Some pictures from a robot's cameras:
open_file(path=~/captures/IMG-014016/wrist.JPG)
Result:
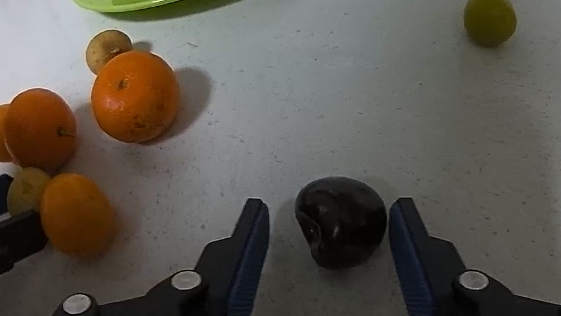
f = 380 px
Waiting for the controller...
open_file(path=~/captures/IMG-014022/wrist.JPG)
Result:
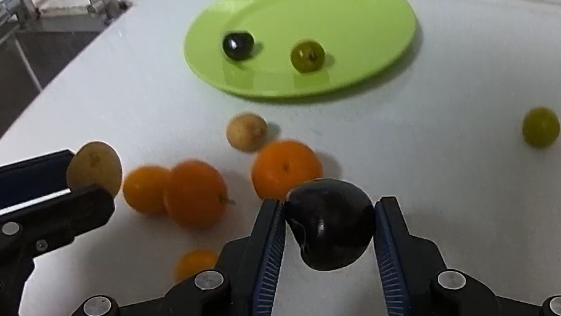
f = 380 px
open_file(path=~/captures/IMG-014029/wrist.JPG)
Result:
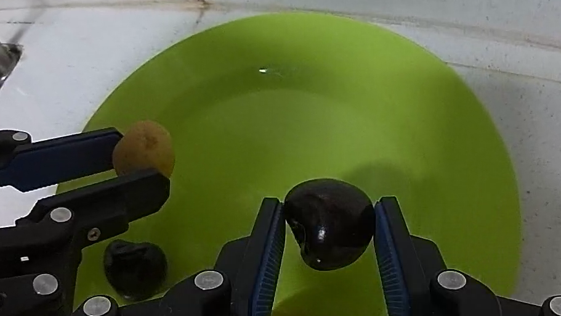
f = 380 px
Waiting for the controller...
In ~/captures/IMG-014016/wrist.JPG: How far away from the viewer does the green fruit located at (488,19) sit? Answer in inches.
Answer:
6.8 inches
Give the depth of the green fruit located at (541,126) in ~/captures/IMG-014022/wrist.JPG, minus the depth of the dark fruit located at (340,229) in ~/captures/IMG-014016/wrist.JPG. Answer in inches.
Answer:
4.8 inches
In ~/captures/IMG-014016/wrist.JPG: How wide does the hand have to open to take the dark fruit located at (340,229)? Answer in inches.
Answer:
1.1 inches
